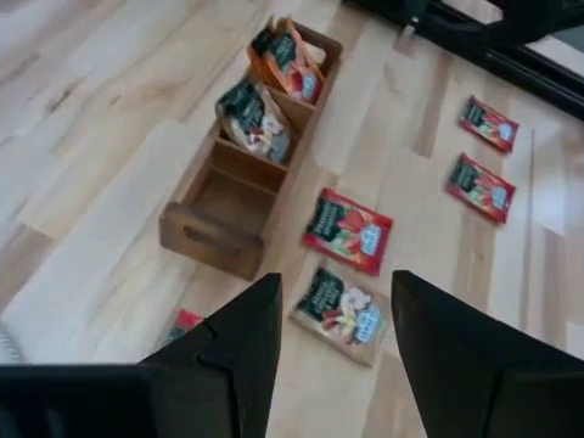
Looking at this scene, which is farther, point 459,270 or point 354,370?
point 459,270

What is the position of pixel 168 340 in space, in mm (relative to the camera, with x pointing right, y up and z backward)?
(-87, -86, -281)

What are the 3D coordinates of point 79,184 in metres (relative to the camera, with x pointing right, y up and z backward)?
(-0.170, 0.028, -0.321)

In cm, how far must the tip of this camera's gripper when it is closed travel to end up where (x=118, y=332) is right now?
22.3

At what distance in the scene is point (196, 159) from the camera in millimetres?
302

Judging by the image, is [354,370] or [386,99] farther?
[386,99]

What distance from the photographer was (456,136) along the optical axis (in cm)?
46.6

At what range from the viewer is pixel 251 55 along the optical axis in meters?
0.346

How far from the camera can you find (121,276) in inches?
11.60

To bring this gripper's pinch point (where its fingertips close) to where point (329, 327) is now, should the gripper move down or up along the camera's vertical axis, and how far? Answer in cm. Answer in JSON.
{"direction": "down", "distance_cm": 6.7}

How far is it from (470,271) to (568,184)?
0.219 metres

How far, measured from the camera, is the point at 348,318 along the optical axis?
0.319 m

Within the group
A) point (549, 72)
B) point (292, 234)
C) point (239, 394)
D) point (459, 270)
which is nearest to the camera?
point (239, 394)

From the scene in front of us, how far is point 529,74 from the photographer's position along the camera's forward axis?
1.787 ft

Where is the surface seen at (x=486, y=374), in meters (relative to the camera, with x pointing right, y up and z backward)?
(0.030, -0.024, -0.060)

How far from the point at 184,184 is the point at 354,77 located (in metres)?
0.277

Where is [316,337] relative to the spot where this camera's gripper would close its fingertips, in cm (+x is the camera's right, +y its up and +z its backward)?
(0.6, -7.3, -20.1)

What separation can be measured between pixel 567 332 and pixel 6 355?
464mm

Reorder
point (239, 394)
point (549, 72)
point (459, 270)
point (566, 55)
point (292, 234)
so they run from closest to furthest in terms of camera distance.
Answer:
point (239, 394) < point (292, 234) < point (459, 270) < point (549, 72) < point (566, 55)

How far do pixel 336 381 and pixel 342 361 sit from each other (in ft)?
0.051

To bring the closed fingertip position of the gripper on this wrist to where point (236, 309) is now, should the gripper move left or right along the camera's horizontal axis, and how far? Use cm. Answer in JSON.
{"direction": "left", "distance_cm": 2.5}

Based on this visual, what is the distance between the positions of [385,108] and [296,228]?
0.659ft

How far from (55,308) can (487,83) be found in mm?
562

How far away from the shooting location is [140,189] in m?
0.332

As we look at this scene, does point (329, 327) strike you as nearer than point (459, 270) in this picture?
Yes

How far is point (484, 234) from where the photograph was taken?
40.5cm

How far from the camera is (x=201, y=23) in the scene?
44.7 centimetres
